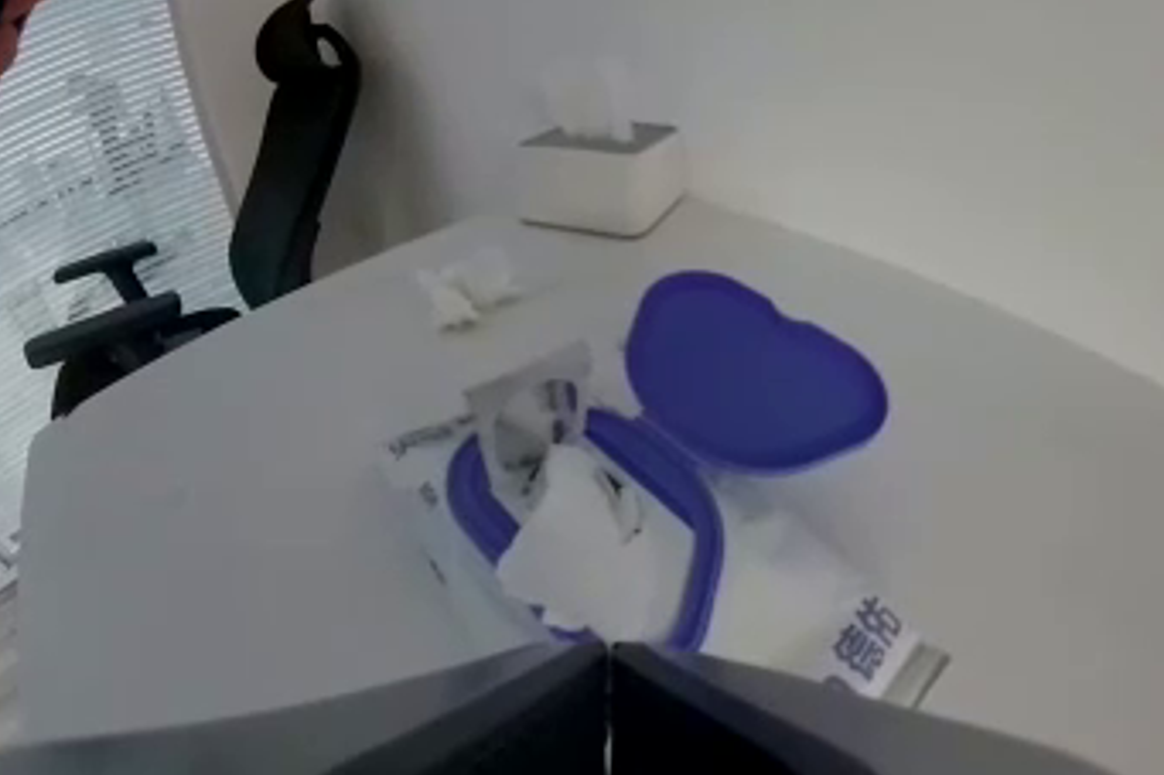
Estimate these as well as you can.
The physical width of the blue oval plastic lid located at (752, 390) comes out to 95 millimetres.
